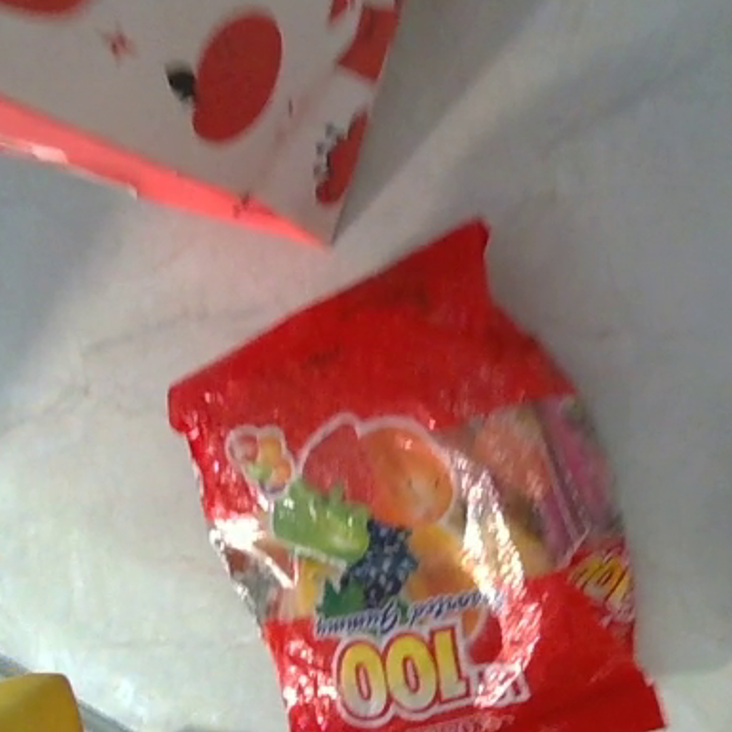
Prompt: Versus the red pouch at (413, 523), is the paper bag at (92, 86) further right or further left in the image?
Response: left

Prompt: gripper needs to back off from the paper bag at (92, 86) — up or down in the frame?
Response: down

Prompt: quick one: in the image, would the paper bag at (92, 86) go down or up to get to the red pouch at (413, 523)?
Response: down

